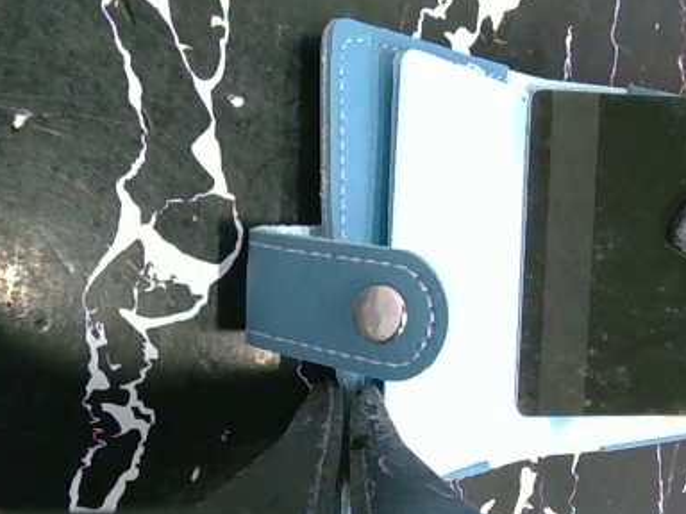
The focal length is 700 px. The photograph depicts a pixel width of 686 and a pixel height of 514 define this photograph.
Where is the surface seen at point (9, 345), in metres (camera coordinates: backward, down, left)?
(-0.113, 0.014, 0.054)

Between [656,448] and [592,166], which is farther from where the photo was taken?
[656,448]

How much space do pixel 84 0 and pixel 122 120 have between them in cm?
2.0

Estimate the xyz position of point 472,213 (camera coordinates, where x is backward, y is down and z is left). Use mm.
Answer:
(-162, -10, -30)

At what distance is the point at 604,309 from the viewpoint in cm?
18.1

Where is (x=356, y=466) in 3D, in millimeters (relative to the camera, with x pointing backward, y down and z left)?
(-99, 30, -2)

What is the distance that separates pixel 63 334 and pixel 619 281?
0.447ft

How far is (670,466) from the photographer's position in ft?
0.81

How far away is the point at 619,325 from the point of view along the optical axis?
0.597ft

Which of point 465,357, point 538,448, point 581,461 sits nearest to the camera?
point 465,357

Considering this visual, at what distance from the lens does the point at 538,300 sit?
17.8cm

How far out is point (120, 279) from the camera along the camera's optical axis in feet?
0.41

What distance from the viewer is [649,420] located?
198mm

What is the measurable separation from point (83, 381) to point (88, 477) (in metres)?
0.02

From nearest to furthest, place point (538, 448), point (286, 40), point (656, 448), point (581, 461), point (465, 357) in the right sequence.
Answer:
1. point (286, 40)
2. point (465, 357)
3. point (538, 448)
4. point (581, 461)
5. point (656, 448)

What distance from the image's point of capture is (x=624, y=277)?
0.18 metres

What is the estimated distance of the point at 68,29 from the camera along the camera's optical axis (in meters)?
0.12

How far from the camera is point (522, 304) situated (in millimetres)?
177

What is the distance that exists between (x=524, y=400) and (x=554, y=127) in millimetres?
70

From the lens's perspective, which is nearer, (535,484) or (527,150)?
(527,150)

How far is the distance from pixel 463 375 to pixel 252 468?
0.08 m

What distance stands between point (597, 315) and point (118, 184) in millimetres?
124
